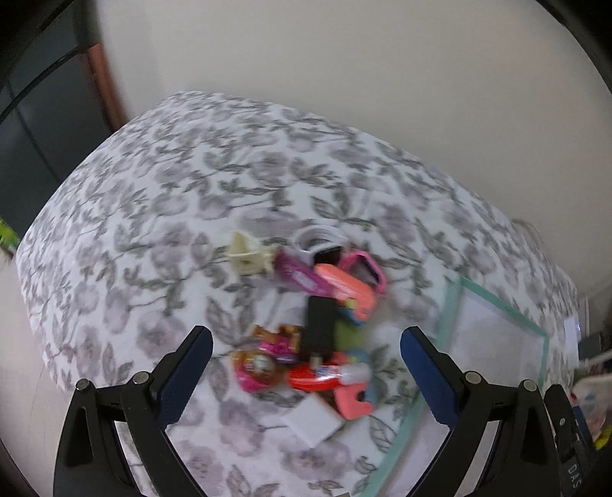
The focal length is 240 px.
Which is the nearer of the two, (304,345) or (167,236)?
(304,345)

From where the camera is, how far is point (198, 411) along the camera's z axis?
19.0cm

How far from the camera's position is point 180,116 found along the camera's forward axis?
17.02 inches

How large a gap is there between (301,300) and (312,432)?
139mm

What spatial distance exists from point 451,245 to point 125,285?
1.511 feet

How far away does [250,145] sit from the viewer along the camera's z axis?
370 millimetres

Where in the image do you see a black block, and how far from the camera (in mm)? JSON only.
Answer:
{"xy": [319, 329], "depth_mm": 195}

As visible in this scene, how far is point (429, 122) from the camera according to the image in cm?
34.2

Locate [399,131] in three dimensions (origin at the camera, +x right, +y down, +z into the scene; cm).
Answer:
(19.0, -26.5, 39.2)

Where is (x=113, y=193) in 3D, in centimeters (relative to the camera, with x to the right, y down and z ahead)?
(-35.7, -12.9, 31.4)

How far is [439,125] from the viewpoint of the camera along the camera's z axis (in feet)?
1.10

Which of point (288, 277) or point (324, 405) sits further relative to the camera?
point (288, 277)

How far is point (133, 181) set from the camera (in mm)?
328

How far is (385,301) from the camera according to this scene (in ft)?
0.85

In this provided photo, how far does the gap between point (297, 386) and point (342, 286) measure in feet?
0.35

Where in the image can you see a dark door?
[38, 115]

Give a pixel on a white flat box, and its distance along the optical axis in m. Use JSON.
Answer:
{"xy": [312, 421], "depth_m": 0.176}

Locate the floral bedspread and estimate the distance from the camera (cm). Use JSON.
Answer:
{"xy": [153, 237], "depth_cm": 27.7}

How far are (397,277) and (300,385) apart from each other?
0.17 meters

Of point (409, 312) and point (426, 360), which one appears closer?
point (426, 360)

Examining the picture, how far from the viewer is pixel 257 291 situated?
256 mm
